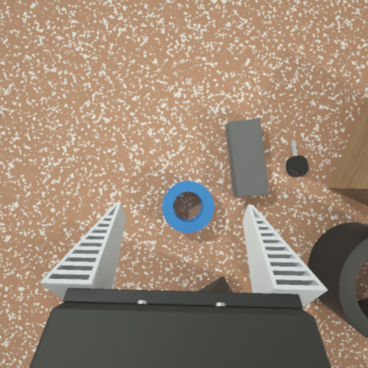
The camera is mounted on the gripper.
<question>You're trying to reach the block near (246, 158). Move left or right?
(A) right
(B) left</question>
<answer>(A) right</answer>
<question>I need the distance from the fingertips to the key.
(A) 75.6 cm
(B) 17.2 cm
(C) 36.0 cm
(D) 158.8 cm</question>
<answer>(B) 17.2 cm</answer>
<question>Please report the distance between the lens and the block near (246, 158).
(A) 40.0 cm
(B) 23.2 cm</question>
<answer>(B) 23.2 cm</answer>
